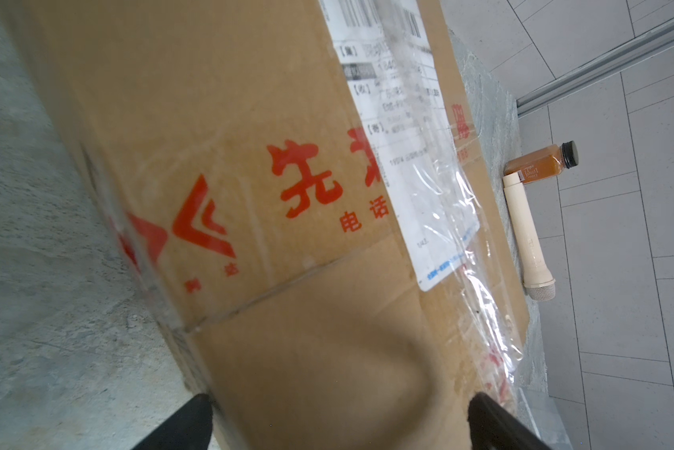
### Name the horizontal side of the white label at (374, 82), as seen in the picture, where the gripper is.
left

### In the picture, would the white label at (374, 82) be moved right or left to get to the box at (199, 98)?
left

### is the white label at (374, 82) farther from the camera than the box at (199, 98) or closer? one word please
farther

